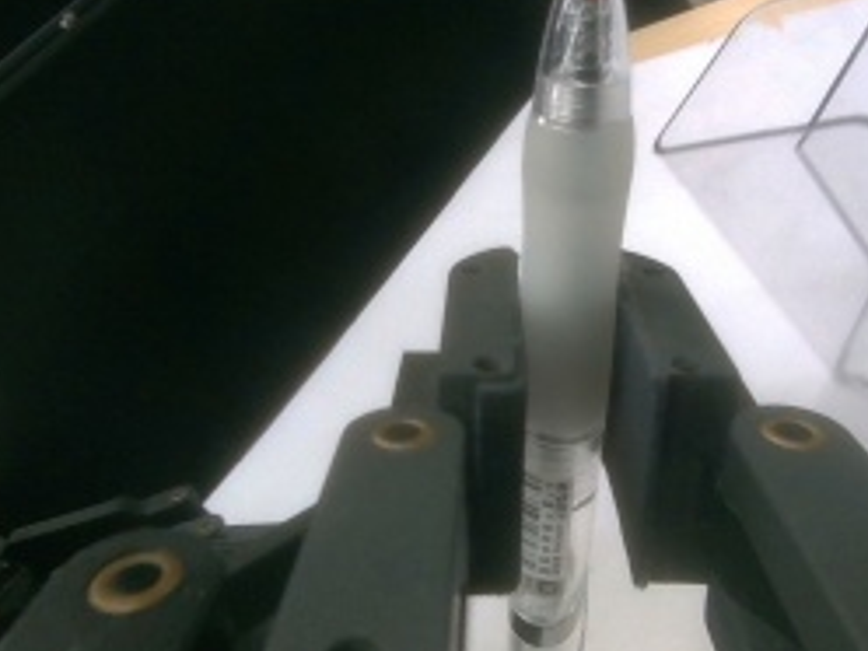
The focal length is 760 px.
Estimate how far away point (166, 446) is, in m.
1.157
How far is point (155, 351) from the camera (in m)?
1.152
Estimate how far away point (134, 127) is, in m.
1.151
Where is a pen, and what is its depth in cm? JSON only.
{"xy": [572, 239], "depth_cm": 8.2}
